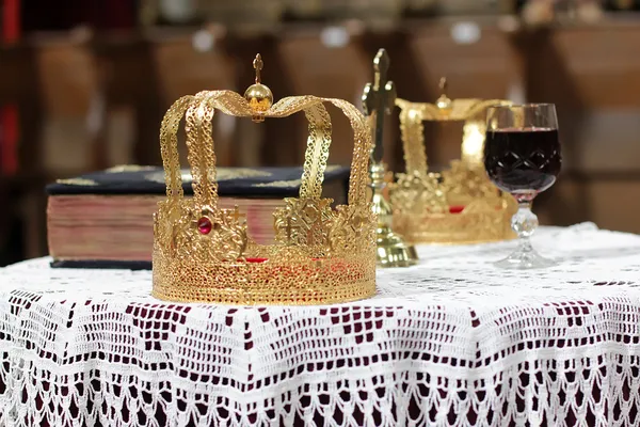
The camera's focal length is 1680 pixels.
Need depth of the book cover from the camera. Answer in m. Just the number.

1.62

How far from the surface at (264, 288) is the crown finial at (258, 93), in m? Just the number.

0.18

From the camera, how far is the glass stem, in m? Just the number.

1.63

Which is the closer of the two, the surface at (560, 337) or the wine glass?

surface at (560, 337)

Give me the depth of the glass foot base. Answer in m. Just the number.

1.60

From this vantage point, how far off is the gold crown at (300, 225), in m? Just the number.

1.43

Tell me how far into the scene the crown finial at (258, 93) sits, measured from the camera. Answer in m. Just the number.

1.46

